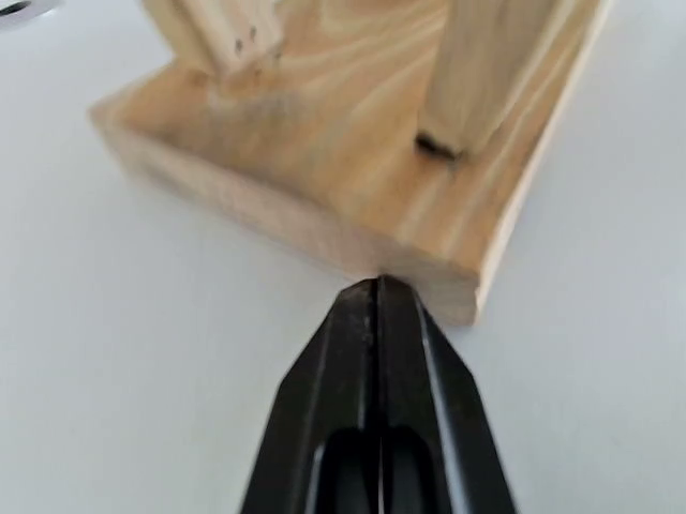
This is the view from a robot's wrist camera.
Of the surface at (508, 307) and the surface at (300, 95), the camera is closer to the surface at (508, 307).
From the camera's viewpoint, the farther of the surface at (509, 390) and the surface at (317, 252) is the surface at (317, 252).
Between the board at (321, 160) and the surface at (535, 347), the distance is 0.08 m.
The z-distance from the camera to the board at (321, 160) is 0.10 m.
